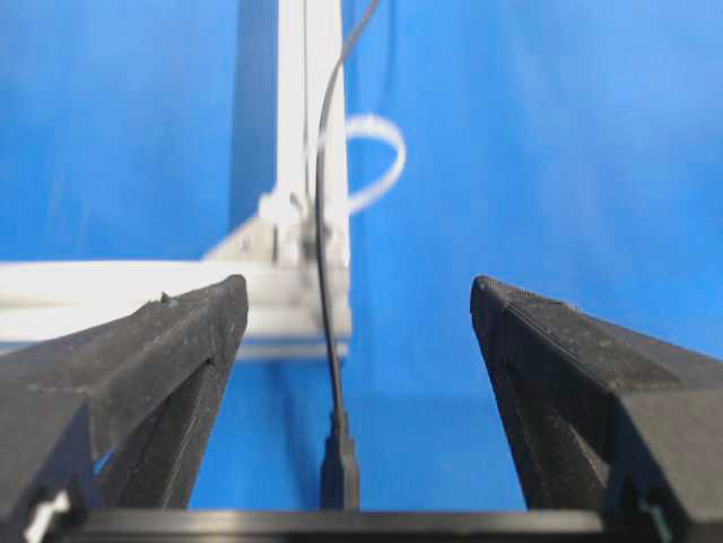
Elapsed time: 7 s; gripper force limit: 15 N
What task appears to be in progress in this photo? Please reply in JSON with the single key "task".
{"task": "positioning the gripper around a hanging dark cable"}

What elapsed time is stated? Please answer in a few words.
7 seconds

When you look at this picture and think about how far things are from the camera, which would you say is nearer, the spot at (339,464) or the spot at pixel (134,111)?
The spot at (339,464)

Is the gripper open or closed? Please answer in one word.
Open

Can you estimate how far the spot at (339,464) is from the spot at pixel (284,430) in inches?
1.5 in

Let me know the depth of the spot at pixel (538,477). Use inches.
4.7 in

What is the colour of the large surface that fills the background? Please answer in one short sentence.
The background surface is blue.

